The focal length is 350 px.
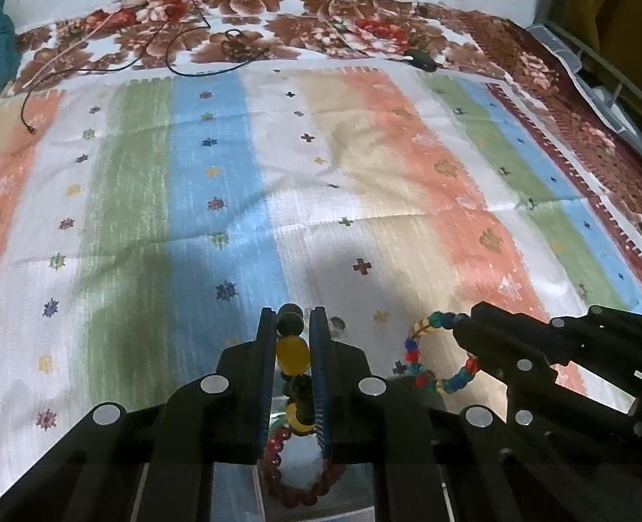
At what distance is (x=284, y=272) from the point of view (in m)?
0.342

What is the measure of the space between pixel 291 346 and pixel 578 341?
0.132 m

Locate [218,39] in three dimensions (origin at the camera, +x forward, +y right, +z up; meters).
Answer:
(0.604, -0.210, 0.465)

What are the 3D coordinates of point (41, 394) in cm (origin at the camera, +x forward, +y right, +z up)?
(21.9, -24.3, -12.6)

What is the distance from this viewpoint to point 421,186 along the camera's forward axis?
44.3cm

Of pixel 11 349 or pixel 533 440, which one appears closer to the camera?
pixel 533 440

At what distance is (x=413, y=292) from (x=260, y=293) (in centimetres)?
15.6

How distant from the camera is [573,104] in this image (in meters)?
0.766

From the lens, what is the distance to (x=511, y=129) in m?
0.611

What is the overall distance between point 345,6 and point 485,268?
2.397ft

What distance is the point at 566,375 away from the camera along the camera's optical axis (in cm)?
31.8

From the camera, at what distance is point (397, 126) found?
517mm

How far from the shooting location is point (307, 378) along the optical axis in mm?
116

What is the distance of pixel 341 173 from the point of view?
429mm

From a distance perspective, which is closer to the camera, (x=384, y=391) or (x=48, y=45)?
(x=384, y=391)

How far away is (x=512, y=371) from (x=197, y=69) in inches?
25.57

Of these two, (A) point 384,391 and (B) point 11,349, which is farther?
(B) point 11,349
